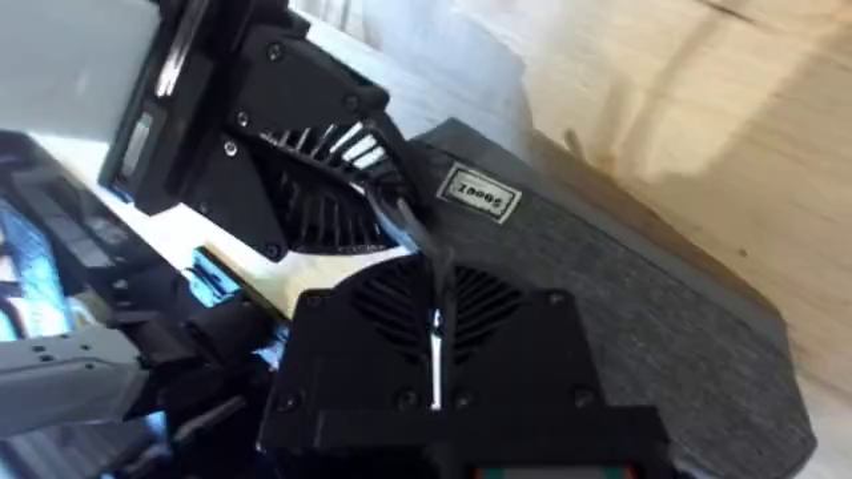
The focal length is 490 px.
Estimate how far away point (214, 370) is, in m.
0.444
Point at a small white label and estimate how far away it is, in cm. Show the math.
Location: (471, 190)
Opposite edges: (445, 179), (514, 208)
Apparent span = sqrt((514 - 445)**2 + (208 - 179)**2) = 75 px
Real span ~ 3.5 cm
Depth = focal length * real span / apparent span = 490 * 3.5 / 75 = 22.9 cm
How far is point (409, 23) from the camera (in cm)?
30.5
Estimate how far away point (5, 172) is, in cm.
86.3
